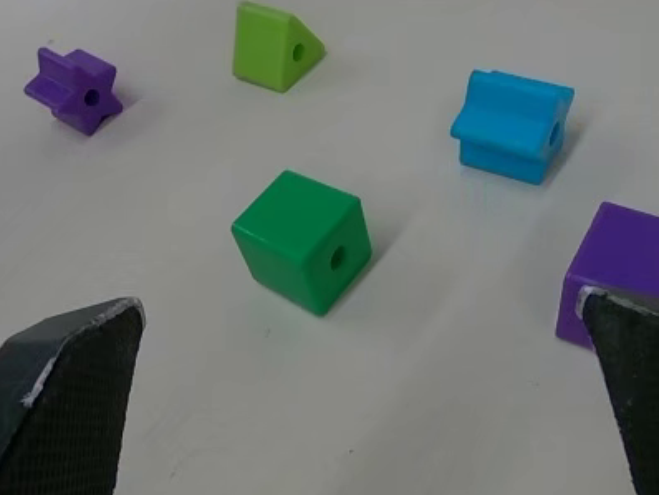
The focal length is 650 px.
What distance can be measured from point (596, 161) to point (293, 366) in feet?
0.384

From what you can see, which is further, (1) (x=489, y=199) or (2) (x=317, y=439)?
(1) (x=489, y=199)

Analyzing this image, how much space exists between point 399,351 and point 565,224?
65mm

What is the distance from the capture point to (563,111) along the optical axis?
20.6 centimetres

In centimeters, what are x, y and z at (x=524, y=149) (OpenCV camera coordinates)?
(6.0, -3.0, 20.6)

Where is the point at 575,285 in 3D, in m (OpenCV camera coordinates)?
(0.061, 0.010, 0.163)

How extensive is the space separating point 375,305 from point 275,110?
4.37 inches

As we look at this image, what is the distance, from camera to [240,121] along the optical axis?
268 millimetres

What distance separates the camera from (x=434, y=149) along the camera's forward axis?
0.231 m

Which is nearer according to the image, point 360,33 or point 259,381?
point 259,381

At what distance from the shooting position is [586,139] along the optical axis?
0.219 m

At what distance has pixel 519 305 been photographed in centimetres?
18.3

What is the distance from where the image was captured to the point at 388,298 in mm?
194

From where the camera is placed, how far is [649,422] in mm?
87

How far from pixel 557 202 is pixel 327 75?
0.385ft

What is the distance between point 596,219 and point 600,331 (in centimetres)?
7.7

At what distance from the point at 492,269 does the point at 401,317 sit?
3.1 cm

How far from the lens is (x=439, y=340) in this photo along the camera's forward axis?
0.594ft

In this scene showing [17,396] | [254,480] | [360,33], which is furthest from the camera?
[360,33]

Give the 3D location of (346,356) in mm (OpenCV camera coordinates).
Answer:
(5, 31, 184)

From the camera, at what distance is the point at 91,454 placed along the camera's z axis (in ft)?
0.253

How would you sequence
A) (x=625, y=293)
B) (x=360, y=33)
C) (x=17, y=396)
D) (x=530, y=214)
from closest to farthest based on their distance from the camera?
(x=17, y=396), (x=625, y=293), (x=530, y=214), (x=360, y=33)

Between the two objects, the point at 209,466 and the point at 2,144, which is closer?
the point at 209,466
